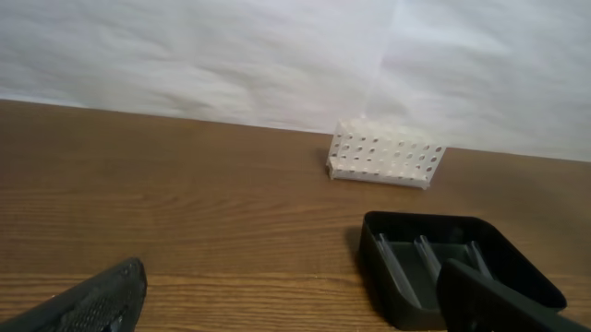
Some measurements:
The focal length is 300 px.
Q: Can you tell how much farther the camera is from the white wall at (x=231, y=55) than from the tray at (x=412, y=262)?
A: Estimated 20.3 cm.
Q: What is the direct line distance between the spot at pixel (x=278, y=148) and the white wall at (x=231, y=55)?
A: Best guess: 19.6 cm.
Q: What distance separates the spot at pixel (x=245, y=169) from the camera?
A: Looks like 48.2 cm.
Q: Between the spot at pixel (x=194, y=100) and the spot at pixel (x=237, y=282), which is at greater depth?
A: The more distant is the spot at pixel (x=194, y=100).
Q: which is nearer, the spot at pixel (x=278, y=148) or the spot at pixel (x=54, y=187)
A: the spot at pixel (x=54, y=187)
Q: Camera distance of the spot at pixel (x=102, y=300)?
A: Approximately 7.6 cm.
